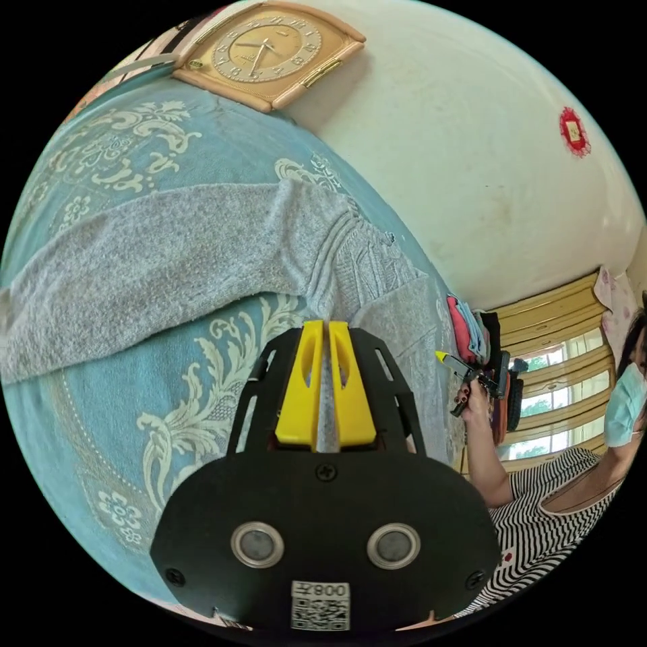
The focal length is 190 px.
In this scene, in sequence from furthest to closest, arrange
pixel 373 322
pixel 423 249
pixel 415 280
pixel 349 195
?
pixel 423 249, pixel 415 280, pixel 349 195, pixel 373 322

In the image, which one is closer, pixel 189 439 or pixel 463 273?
pixel 189 439

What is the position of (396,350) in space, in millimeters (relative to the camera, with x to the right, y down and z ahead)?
(195, 55, 498)

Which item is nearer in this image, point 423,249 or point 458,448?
point 458,448

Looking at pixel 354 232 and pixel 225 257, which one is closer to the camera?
pixel 225 257

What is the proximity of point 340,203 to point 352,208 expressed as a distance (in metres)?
0.058

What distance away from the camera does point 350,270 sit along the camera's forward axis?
1.472 ft

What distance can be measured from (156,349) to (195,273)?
0.349 ft

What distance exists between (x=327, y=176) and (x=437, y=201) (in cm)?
78.2

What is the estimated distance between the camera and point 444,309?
126.4cm

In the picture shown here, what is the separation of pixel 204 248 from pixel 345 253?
328 mm

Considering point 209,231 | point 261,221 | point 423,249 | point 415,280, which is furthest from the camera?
point 423,249

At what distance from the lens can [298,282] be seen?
0.313 meters

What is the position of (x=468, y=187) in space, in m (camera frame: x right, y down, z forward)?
(0.826, -0.827, 0.713)

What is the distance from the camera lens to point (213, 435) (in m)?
0.185

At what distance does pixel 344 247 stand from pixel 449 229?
1125 millimetres

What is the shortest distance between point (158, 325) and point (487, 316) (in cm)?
236.8

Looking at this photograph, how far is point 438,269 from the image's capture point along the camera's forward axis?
1.461 metres

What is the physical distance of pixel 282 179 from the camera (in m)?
0.377

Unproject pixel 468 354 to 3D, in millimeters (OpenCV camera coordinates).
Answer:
(1131, 198, 1245)

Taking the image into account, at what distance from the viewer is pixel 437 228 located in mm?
1056

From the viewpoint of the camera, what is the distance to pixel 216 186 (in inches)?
9.43

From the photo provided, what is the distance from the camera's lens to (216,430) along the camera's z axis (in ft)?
0.623
